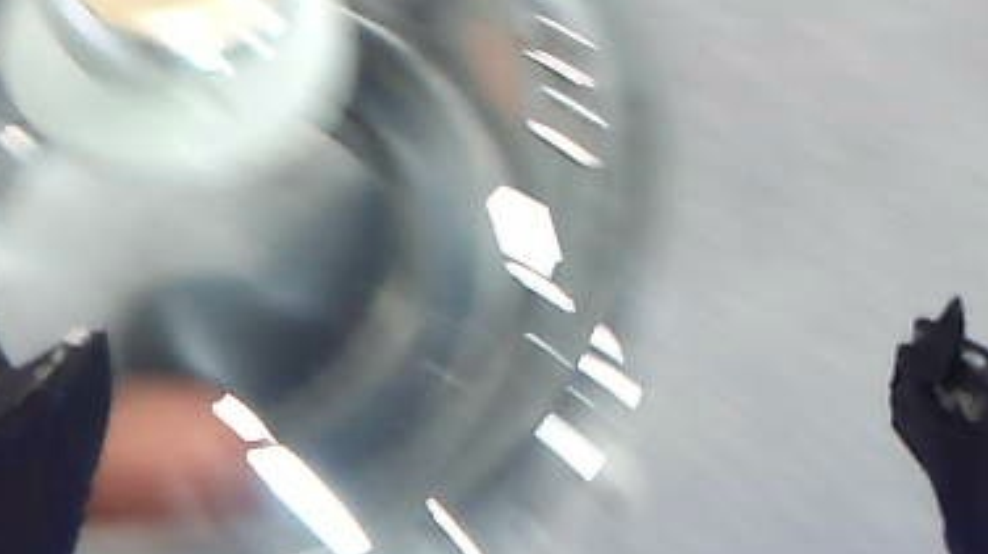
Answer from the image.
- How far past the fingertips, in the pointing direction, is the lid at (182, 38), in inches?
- 4.8 inches
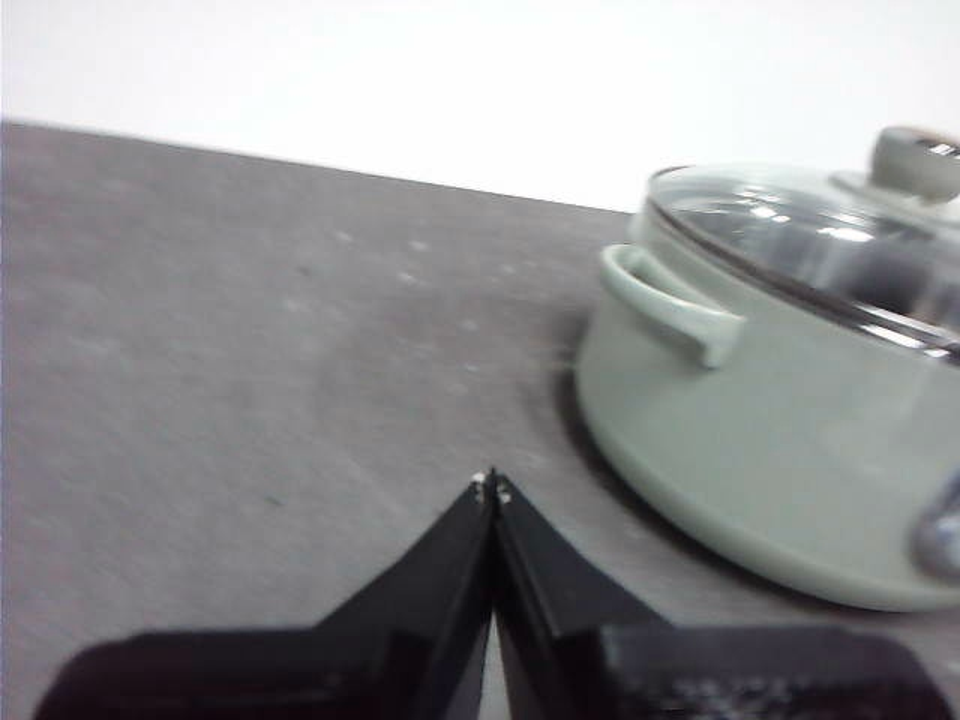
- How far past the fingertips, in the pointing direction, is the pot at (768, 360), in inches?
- 5.4 inches
